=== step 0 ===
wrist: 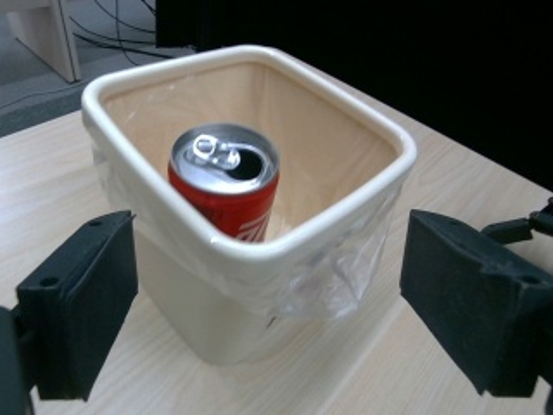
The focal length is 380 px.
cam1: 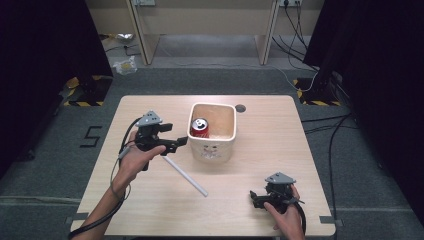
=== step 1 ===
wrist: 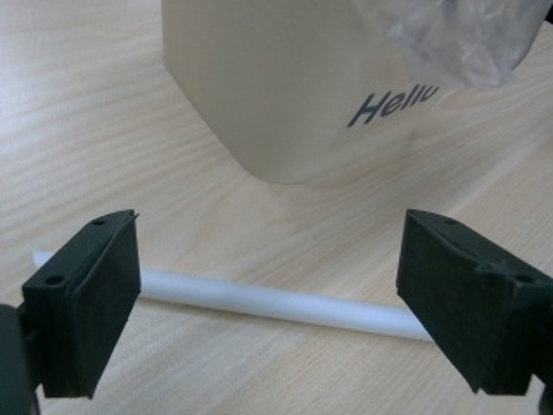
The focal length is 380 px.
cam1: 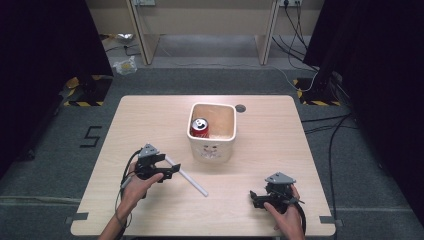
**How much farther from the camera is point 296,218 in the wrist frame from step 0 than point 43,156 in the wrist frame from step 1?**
164mm

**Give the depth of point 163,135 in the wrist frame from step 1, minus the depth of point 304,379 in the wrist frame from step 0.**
-66mm

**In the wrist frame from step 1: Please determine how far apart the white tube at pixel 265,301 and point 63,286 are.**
107mm

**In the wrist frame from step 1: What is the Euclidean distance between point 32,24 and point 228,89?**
159mm

